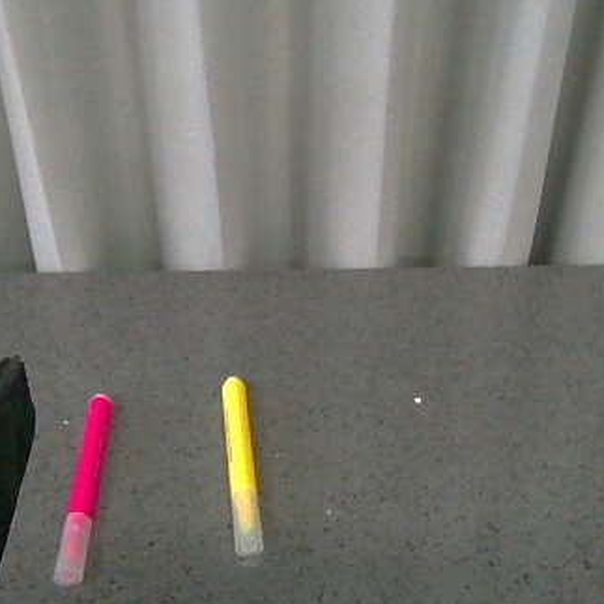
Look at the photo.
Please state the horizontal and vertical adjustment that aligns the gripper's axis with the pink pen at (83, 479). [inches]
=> 4.6 in left, 11.3 in down
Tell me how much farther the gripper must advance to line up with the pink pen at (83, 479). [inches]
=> 8.9 in
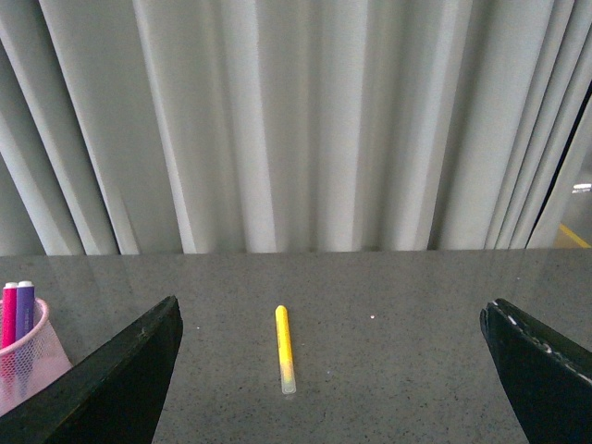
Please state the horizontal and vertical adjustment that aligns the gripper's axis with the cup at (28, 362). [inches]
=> 10.8 in left, 8.9 in down
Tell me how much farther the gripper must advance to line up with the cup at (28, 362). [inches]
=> 6.6 in
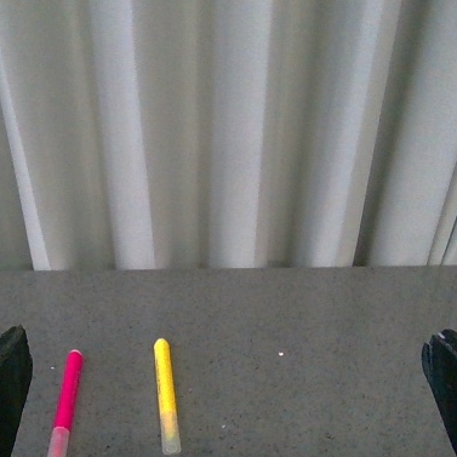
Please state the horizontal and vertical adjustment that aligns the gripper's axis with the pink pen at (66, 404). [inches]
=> 4.5 in left, 11.3 in down
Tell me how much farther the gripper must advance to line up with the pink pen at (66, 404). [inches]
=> 9.0 in
